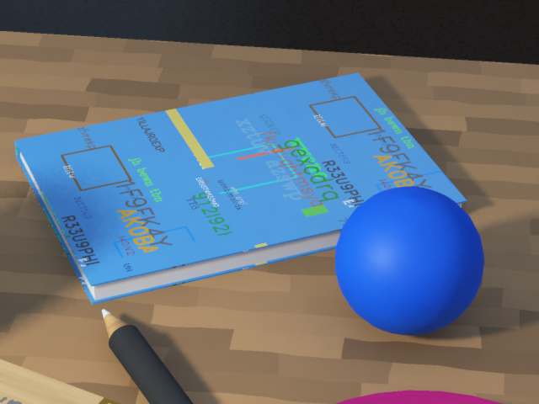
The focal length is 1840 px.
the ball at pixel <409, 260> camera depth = 33.3 inches.
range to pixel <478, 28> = 119.3 inches.
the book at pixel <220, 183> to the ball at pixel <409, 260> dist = 6.4 inches.
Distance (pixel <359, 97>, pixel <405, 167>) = 3.0 inches.
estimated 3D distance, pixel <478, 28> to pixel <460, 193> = 82.4 inches.
